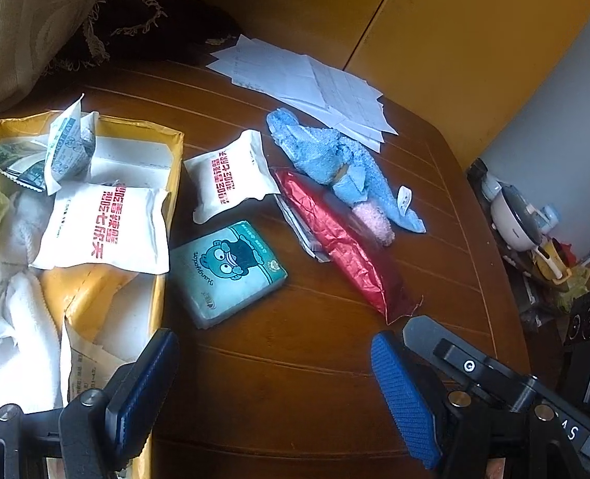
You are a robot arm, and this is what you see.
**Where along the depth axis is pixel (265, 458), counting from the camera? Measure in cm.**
The depth is 16.4 cm.

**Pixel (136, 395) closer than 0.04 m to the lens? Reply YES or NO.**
NO

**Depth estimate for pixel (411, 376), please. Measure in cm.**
Close to 8.4 cm.

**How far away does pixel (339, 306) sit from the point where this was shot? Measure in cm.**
I'd say 25.9 cm.

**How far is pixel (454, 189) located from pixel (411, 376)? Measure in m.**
I'd say 0.521 m.

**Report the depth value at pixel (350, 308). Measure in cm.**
Depth: 26.3 cm.

